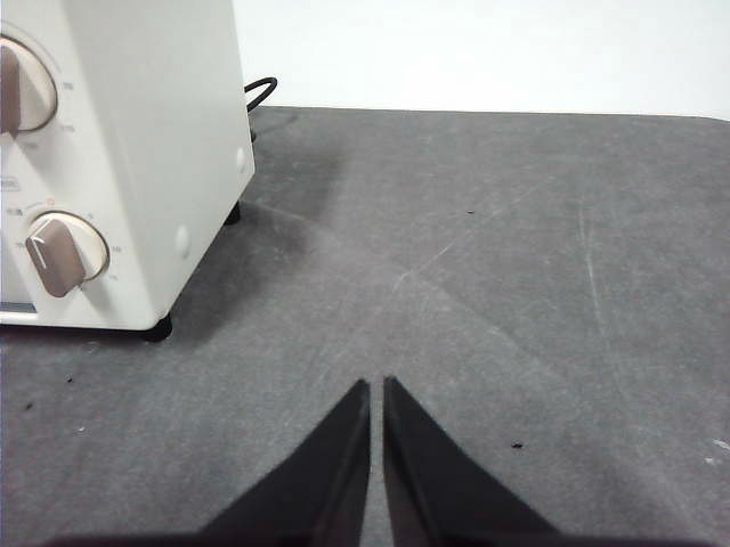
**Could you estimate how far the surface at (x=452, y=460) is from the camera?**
Roughly 3.2 in

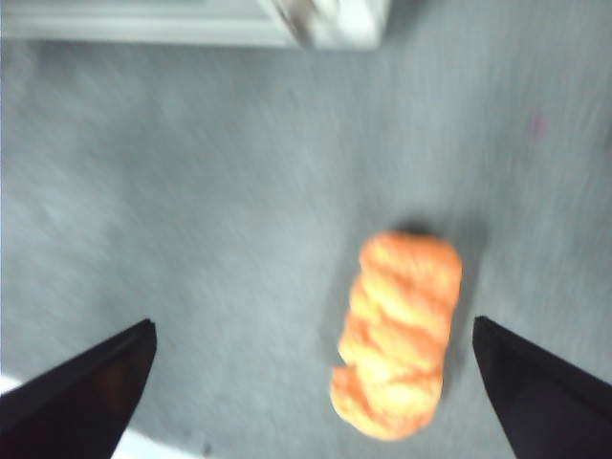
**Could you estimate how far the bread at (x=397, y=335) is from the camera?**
Roughly 8.9 in

